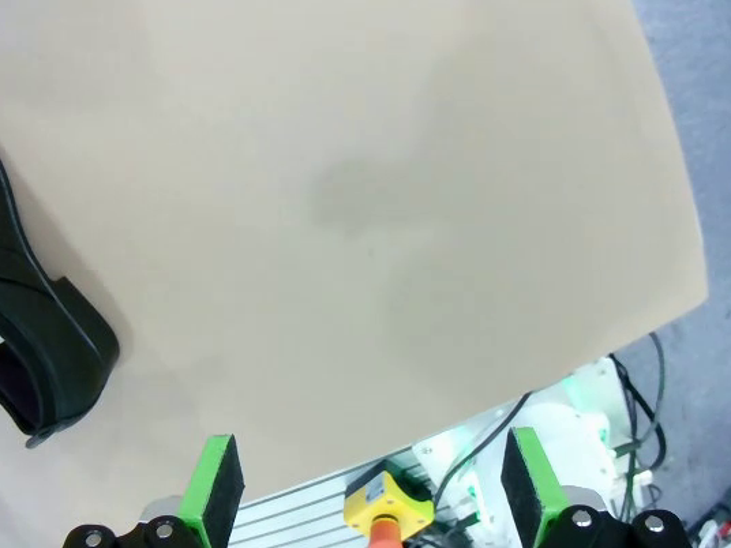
### Please verify whether the lens is less than 1000 millimeters from the red button seen at (385, 544).
Options: No | Yes
Yes

### Please report the distance between the lens and the spot at (357, 511).
Options: 154 millimeters | 515 millimeters | 941 millimeters | 282 millimeters
515 millimeters

### Which one is closer to the lens, the spot at (64, 292) or the spot at (137, 398), in this image?
Options: the spot at (137, 398) | the spot at (64, 292)
the spot at (64, 292)

### Going by depth from the camera, is the spot at (233, 267) the nearer one relative to the spot at (493, 416)?
Options: Yes | No
Yes

